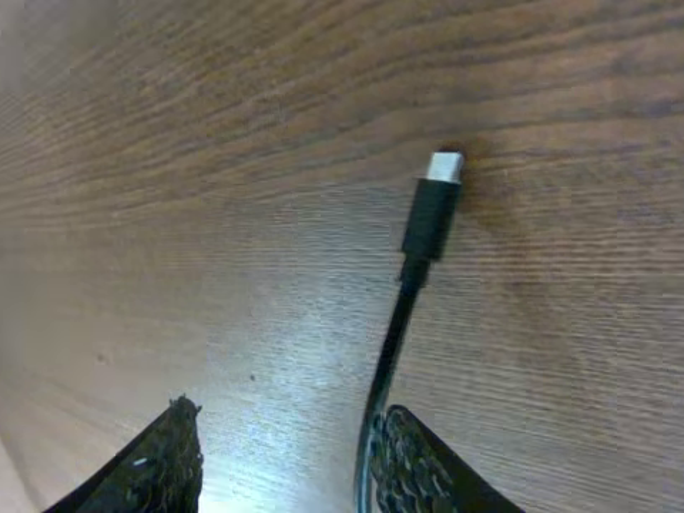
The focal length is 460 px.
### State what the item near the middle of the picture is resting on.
The black cable's connector end is on the brown wood-grain surface.

### Which one is farther, camera-wise: the surface at column 178, row 173 or the surface at column 607, row 392?
The surface at column 178, row 173

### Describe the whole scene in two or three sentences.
A brown wood-grain surface fills most of the view, with a bright patch of reflected light toward the bottom. A black cable runs up from the bottom edge and ends in a plug with a silver metal tip. Two dark, textured gripper fingers reach in from the bottom edge, and the right one is next to or overlapping the cable in the image.

### distance from the brown wooden desk at column 127, row 214 to the surface at column 70, row 228?
0.071 m

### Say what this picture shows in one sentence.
A black cable with a silver metal connector lies on a brown wood-grain surface, with two dark gripper fingers at the bottom of the view.

### For this image, is the camera closer to the brown wooden desk at column 127, row 214 or not, when compared with the surface at column 70, row 228? (yes/no)
Yes

